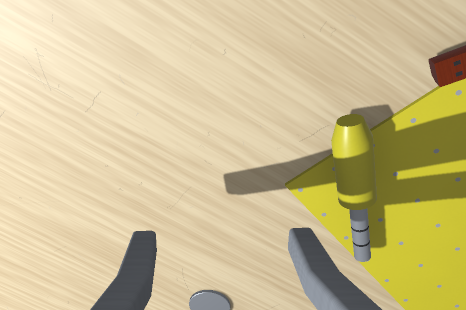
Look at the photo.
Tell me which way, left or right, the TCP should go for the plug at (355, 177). Right
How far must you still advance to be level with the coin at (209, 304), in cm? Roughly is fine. 4 centimetres
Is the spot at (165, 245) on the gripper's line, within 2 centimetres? Nope
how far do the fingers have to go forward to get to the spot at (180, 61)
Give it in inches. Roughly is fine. 1 inch
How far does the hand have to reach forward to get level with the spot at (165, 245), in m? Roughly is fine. 0.04 metres
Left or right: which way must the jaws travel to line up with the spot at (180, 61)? Left
